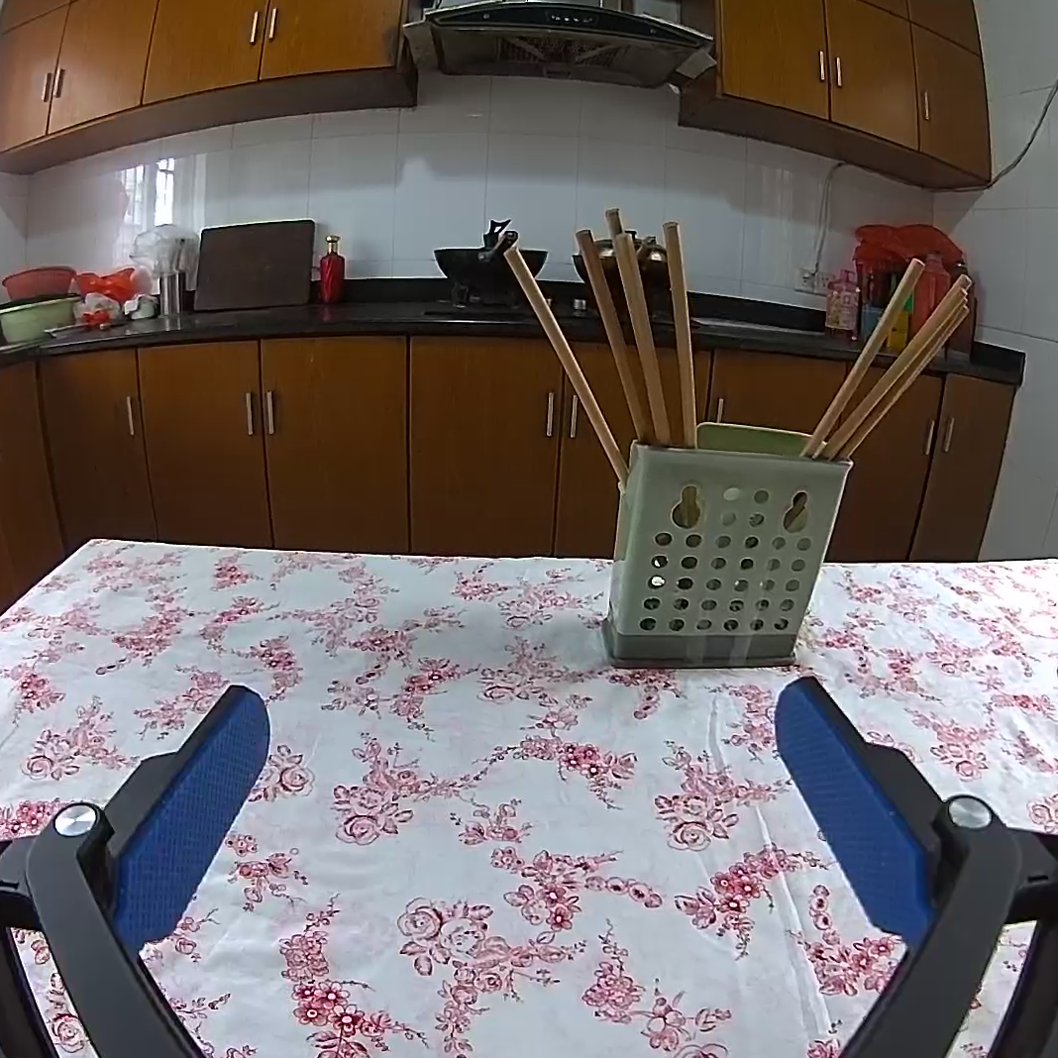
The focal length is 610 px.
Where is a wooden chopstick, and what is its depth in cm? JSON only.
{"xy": [555, 335], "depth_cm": 28.3}
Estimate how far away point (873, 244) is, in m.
1.764
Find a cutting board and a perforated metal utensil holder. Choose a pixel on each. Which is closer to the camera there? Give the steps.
Cutting board: at (258, 264), depth ≈ 173.4 cm
Perforated metal utensil holder: at (725, 527), depth ≈ 33.0 cm
Compare the depths: 33.0 < 173.4
Closer: perforated metal utensil holder
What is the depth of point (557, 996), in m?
0.164
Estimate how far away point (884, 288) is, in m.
1.801
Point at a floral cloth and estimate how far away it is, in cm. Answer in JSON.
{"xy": [516, 885], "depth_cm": 21.3}
